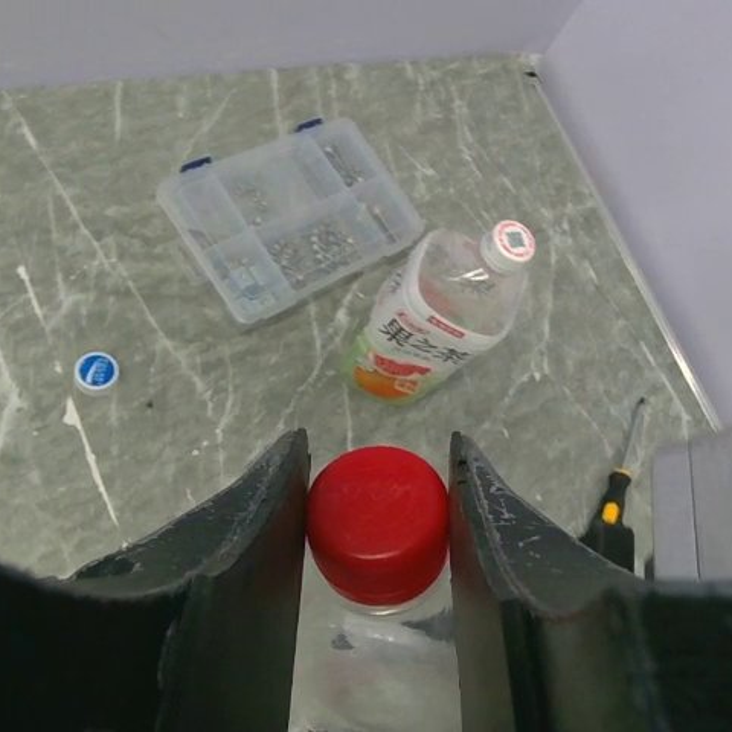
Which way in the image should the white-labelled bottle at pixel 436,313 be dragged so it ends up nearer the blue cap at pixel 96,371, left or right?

left

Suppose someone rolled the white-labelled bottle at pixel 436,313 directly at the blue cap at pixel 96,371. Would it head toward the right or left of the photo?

left

